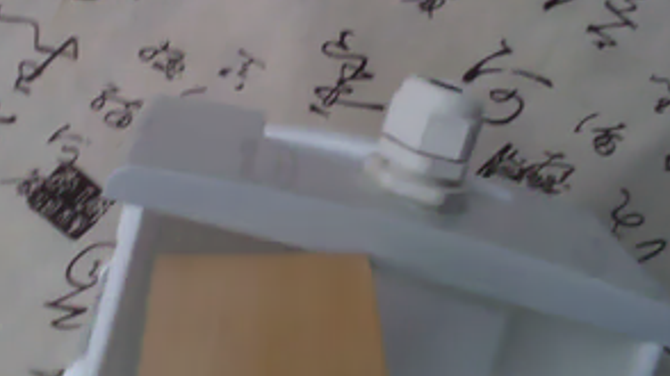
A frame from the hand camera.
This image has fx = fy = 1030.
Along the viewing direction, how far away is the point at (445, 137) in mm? Approximately 280 mm
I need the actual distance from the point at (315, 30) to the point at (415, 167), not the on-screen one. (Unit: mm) Approximately 161 mm
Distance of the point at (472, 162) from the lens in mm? Approximately 454 mm
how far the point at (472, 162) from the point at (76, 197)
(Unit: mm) Approximately 175 mm
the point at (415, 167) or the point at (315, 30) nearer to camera The point at (415, 167)
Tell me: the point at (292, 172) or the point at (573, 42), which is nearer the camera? The point at (292, 172)
